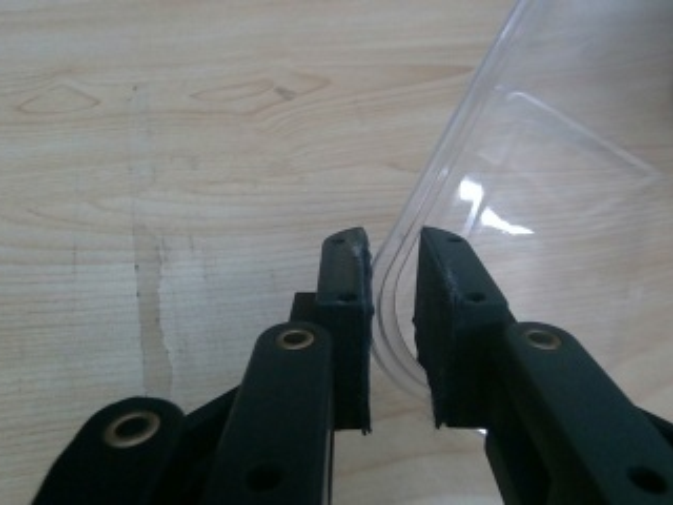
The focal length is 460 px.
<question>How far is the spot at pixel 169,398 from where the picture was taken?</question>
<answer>0.147 metres</answer>
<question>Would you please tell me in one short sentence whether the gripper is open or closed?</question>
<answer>The gripper is partly open, with a gap between its two jaws.</answer>
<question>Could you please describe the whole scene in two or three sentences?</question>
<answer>The two black jaws of a gripper reach in from the bottom of the photo, above a light surface with a wood-grain pattern. On the right is a clear plastic object with a rounded corner and a raised rim, catching some bright reflections. The left side of the surface is mostly bare, with a faint worn or stained strip running down it.</answer>
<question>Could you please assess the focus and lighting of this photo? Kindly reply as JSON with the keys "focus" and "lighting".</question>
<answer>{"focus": "slightly soft", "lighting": "fairly dim and muted, with some bright reflections"}</answer>
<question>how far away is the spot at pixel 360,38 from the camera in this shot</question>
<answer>0.226 metres</answer>
